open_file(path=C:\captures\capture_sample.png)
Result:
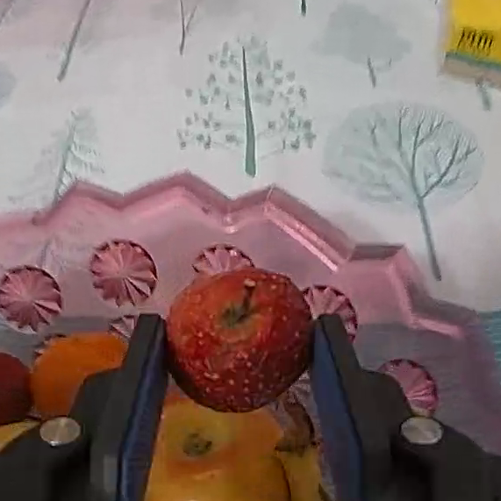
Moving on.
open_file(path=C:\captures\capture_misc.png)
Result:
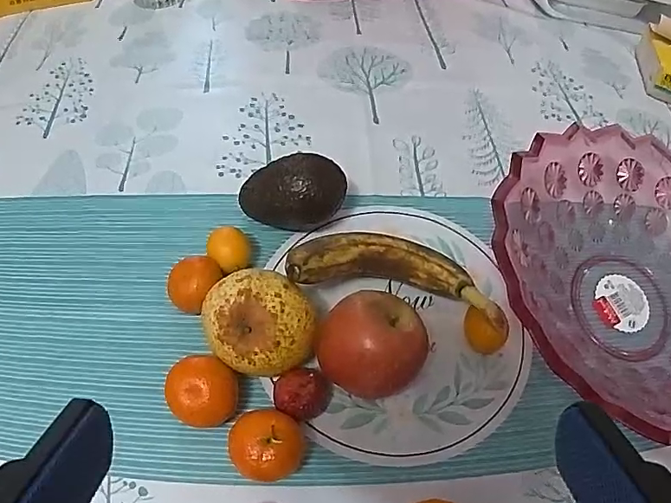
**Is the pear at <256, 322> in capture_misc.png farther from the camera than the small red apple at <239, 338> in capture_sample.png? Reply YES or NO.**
YES

